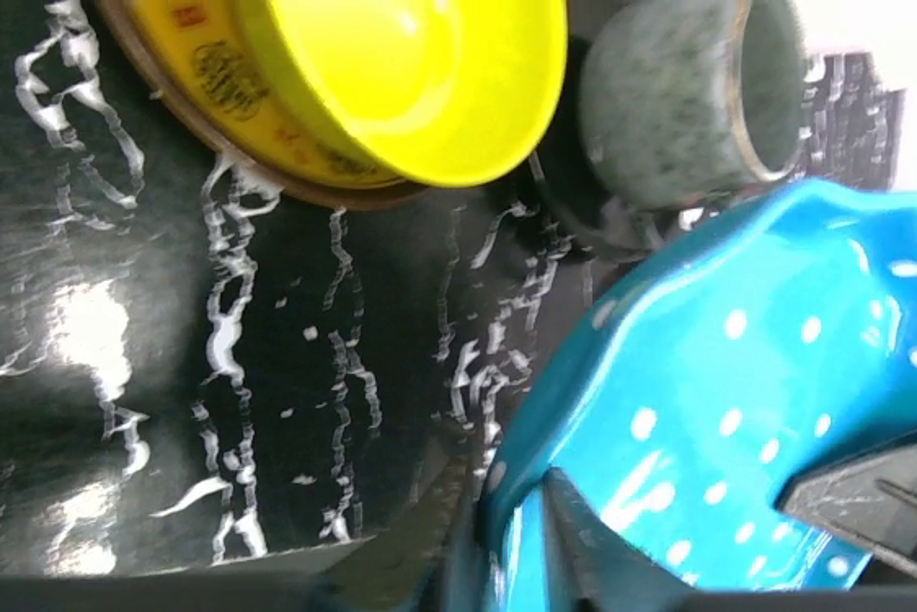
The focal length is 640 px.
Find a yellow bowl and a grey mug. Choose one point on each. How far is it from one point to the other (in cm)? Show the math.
Yellow bowl: at (439, 90), depth ≈ 23.7 cm
Grey mug: at (692, 82), depth ≈ 25.0 cm
Difference in the image plane ≈ 9.9 cm
Depth difference = 25.0 − 23.7 = 1.3 cm
Distance = √(difference in the image plane² + depth difference²) = √(9.9² + 1.3²) = 10.0 cm
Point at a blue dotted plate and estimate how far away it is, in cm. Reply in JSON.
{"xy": [784, 341], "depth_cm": 18.7}
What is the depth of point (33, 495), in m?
0.175
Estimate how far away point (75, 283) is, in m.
0.177
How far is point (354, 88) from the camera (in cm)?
21.6
